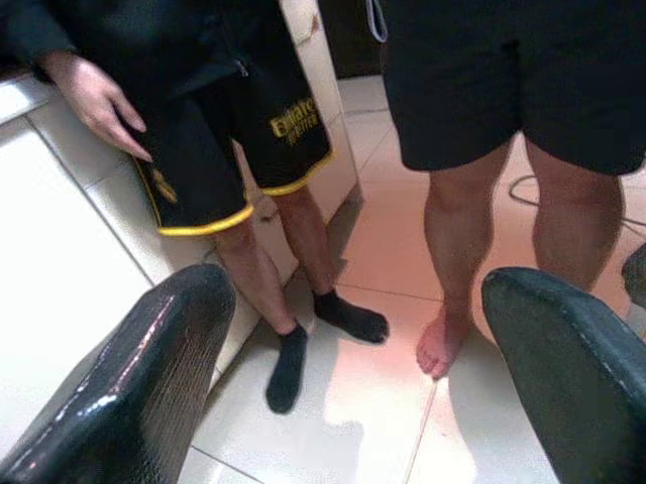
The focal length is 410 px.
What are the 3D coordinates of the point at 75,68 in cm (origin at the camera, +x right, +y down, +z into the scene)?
(-31.2, -22.1, 51.2)

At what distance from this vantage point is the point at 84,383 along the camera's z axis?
0.193ft

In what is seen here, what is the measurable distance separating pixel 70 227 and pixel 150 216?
0.138 metres

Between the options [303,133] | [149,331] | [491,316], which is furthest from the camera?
[303,133]

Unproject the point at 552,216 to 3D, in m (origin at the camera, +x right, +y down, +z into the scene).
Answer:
(0.370, -0.046, 0.664)

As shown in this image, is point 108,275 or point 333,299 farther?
point 333,299

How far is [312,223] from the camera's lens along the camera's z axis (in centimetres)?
93.3

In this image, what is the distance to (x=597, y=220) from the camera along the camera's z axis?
0.629 m

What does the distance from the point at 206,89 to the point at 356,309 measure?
635mm

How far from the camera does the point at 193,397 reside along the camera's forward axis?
8.1 cm

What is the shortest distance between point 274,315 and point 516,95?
0.665 m

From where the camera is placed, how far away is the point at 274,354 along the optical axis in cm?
101.9

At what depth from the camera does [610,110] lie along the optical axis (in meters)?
0.457

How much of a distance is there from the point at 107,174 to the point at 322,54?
718 mm

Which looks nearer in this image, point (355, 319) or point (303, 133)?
point (303, 133)

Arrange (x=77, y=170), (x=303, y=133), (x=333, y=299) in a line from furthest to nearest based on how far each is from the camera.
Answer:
(x=333, y=299) → (x=303, y=133) → (x=77, y=170)

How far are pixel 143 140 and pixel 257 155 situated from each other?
182 millimetres

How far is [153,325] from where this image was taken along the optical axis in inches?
2.68

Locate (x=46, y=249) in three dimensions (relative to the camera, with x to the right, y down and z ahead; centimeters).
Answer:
(-40.0, 0.7, 59.2)

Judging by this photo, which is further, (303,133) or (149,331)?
(303,133)

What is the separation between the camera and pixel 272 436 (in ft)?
2.837

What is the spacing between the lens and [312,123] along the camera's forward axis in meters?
0.734

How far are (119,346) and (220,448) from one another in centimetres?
92.6
